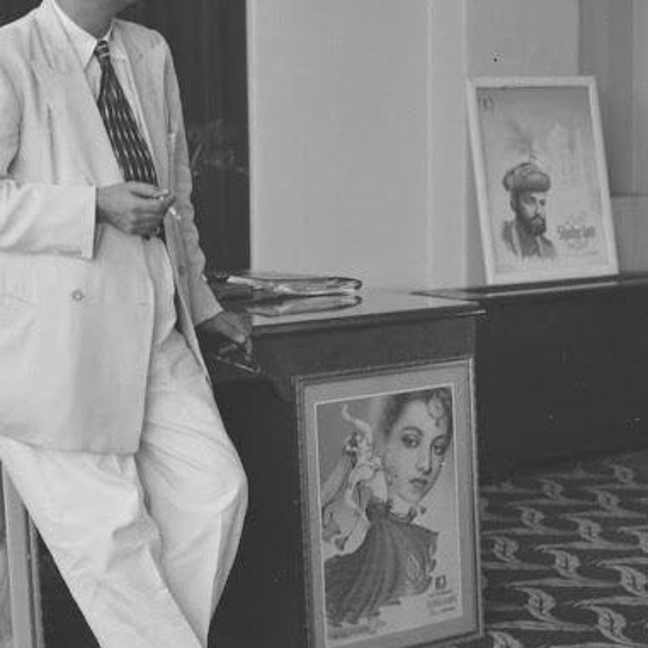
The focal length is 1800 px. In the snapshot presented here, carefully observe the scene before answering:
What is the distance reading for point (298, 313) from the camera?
415cm

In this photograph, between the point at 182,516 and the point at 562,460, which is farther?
the point at 562,460

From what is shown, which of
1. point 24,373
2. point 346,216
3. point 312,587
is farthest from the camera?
point 346,216

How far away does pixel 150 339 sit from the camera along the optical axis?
3488 mm

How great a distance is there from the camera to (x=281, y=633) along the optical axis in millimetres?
4133

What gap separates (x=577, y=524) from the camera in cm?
549

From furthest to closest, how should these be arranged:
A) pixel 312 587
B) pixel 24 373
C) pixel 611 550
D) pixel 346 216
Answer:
1. pixel 346 216
2. pixel 611 550
3. pixel 312 587
4. pixel 24 373

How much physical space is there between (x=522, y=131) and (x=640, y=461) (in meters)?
1.24

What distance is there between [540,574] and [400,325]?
108cm

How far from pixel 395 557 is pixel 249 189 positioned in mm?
2035

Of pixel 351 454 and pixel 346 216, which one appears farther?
pixel 346 216

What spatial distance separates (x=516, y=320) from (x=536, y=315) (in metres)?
0.09

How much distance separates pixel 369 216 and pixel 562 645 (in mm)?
2308

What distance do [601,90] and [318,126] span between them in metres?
1.36

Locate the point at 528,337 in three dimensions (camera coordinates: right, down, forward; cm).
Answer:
(70, 5, 616)

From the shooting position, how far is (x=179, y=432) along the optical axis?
11.7 ft

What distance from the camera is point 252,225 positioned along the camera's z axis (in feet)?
19.6

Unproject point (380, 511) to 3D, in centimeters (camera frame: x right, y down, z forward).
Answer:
(13, 43, 417)

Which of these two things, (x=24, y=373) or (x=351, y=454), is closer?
(x=24, y=373)

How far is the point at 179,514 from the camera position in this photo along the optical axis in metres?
3.57

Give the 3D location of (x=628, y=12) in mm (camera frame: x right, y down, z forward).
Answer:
(1176, -1202, 6913)

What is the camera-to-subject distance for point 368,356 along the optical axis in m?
4.16

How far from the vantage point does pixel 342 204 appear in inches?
243
